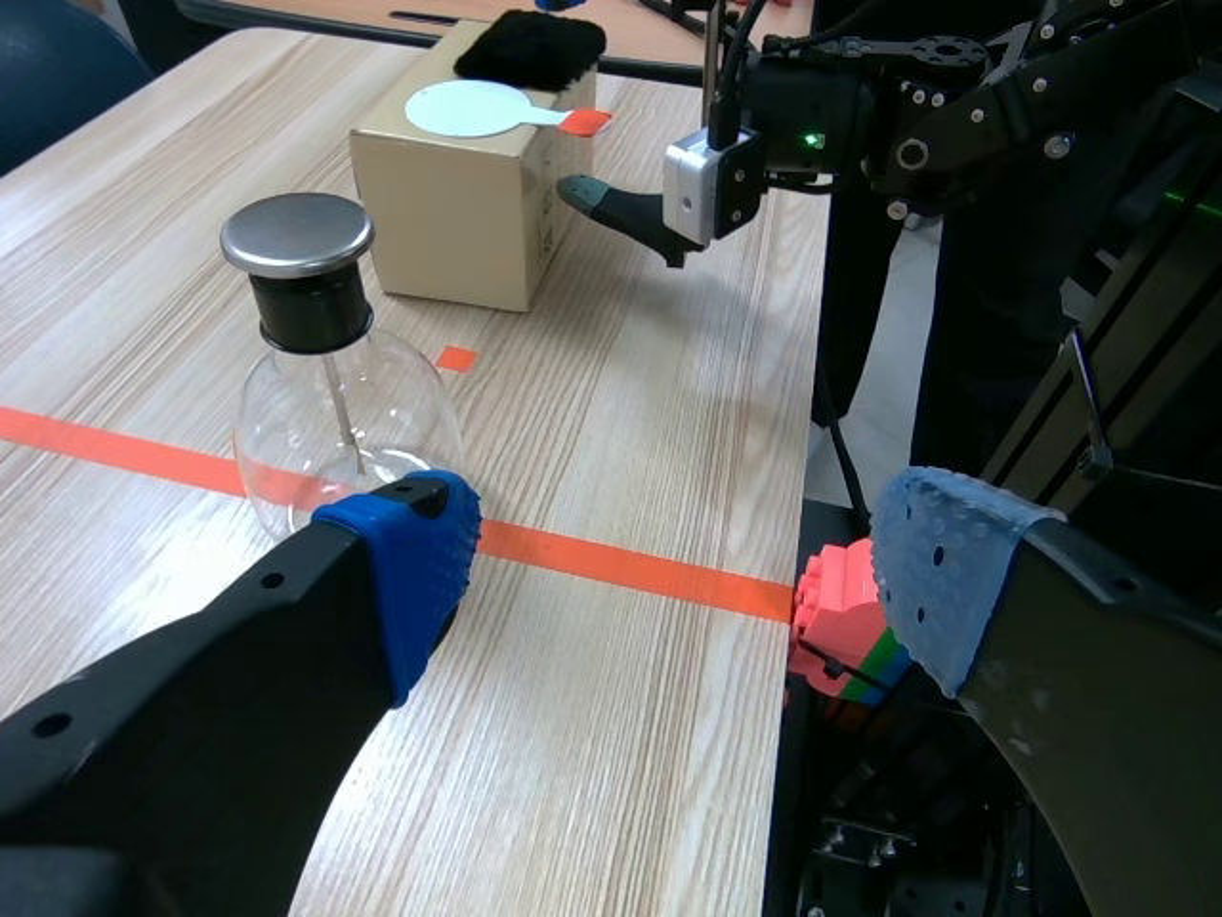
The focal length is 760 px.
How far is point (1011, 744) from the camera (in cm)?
9.7
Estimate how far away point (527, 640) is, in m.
0.325
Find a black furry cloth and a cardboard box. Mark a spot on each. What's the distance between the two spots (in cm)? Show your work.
Black furry cloth: pixel (545, 52), depth: about 45.0 cm
Cardboard box: pixel (468, 214), depth: about 42.2 cm
Gap in the image plane: about 11.6 cm
Depth gap = 45.0 - 42.2 = 2.8 cm
Distance = sqrt(gap in the image plane^2 + depth gap^2) = sqrt(11.6^2 + 2.8^2) = 11.9 cm
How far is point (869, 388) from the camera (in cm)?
161.7
